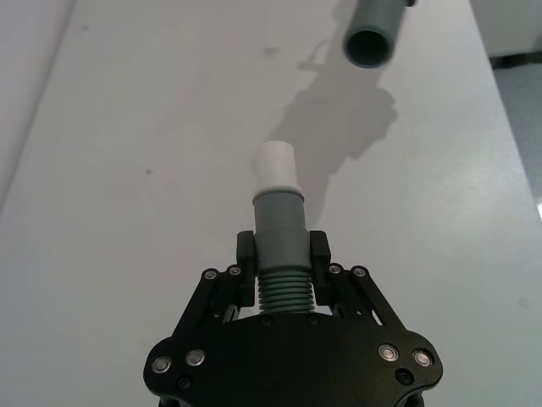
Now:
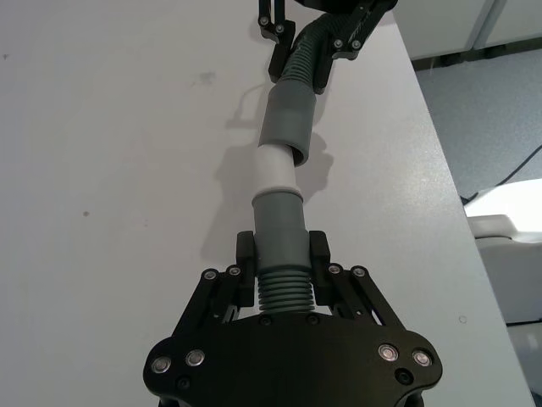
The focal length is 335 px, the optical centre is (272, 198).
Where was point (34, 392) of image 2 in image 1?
[115, 317]
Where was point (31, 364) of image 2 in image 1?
[114, 293]
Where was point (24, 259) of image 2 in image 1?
[114, 205]
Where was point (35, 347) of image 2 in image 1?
[117, 280]
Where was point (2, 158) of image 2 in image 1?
[102, 118]
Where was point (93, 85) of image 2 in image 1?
[183, 61]
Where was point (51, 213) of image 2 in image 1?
[139, 168]
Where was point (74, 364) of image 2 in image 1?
[149, 300]
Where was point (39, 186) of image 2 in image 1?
[130, 144]
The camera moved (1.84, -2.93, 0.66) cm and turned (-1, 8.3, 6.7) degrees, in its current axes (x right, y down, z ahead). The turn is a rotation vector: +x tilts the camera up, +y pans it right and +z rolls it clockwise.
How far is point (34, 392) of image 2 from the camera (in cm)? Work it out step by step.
Match in image 1: (115, 317)
Lens distortion: small
With the camera's turn undone = (115, 317) rotated by (1, -8.3, -6.7) degrees = (69, 341)
Parallax in y = 341 − 392 = -51 px
Pixels from centre = 341 − 198 = 143 px
Depth = (focal length × move down − pixels from centre × move ahead) ÷ parallax = (335 × (-2.93) − 143 × 0.66) ÷ (-51) = (-981.55 − 94.38) ÷ (-51) = -1075.93 ÷ (-51) = 21.1 cm
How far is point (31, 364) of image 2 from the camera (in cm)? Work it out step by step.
Match in image 1: (114, 293)
Lens distortion: small
With the camera's turn undone = (114, 293) rotated by (1, -8.3, -6.7) degrees = (64, 316)
Parallax in y = 316 − 364 = -48 px
Pixels from centre = 316 − 198 = 118 px
Depth = (focal length × move down − pixels from centre × move ahead) ÷ parallax = (335 × (-2.93) − 118 × 0.66) ÷ (-48) = (-981.55 − 77.88) ÷ (-48) = -1059.43 ÷ (-48) = 22.1 cm
